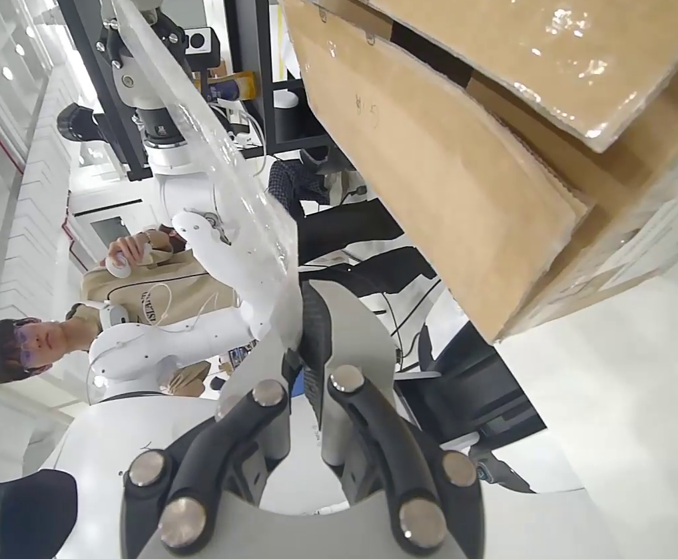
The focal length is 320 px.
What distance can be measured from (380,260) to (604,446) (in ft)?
2.911

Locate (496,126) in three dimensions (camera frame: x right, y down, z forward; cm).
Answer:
(6.2, -6.0, 12.7)

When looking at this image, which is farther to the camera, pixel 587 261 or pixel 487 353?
pixel 487 353

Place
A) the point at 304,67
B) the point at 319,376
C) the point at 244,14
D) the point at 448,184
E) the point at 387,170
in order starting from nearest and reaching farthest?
the point at 319,376 < the point at 448,184 < the point at 387,170 < the point at 304,67 < the point at 244,14

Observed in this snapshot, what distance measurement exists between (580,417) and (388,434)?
38.3 centimetres

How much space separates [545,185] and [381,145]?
5.38 inches

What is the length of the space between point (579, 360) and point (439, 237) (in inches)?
9.54

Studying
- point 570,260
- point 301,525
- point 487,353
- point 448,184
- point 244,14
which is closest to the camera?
point 301,525

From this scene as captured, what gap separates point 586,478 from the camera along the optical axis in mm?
348

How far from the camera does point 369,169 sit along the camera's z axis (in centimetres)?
26.5

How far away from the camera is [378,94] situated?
200 mm

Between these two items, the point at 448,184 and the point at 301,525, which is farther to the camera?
the point at 448,184

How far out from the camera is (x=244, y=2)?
2.082 ft

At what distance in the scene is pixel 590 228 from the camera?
0.425 feet

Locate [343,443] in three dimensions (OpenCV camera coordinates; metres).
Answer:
(0.001, 0.044, 0.084)

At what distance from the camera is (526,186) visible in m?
0.121

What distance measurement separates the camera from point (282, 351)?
0.098 meters

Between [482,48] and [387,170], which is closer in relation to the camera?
[482,48]

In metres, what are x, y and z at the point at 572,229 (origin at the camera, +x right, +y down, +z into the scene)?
(0.079, -0.016, 0.109)

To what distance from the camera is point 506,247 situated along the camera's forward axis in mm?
148

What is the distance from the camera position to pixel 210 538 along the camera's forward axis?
0.173 ft

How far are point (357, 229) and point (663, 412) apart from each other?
0.943m

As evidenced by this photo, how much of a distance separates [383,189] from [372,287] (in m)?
0.907
